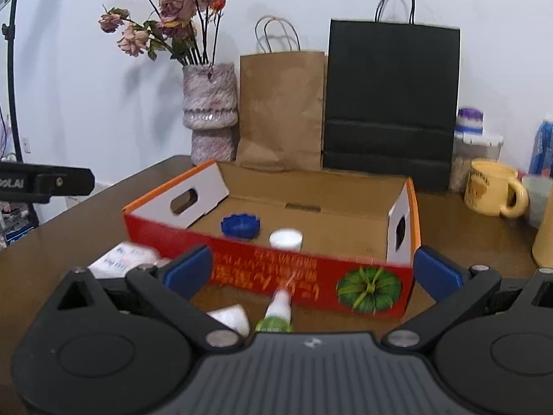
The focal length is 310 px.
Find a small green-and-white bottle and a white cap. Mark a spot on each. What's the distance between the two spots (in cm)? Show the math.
Small green-and-white bottle: pixel (278, 310), depth ≈ 25.0 cm
White cap: pixel (286, 239), depth ≈ 38.2 cm
Difference in the image plane ≈ 3.7 cm
Depth difference = 38.2 - 25.0 = 13.2 cm
Straight-line distance = √(difference in the image plane² + depth difference²) = √(3.7² + 13.2²) = 13.7 cm
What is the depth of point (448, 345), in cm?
5.1
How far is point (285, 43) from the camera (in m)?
0.675
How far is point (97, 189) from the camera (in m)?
0.970
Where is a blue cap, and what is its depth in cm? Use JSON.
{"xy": [241, 226], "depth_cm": 40.4}
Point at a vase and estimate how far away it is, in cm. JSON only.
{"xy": [209, 111], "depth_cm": 64.4}
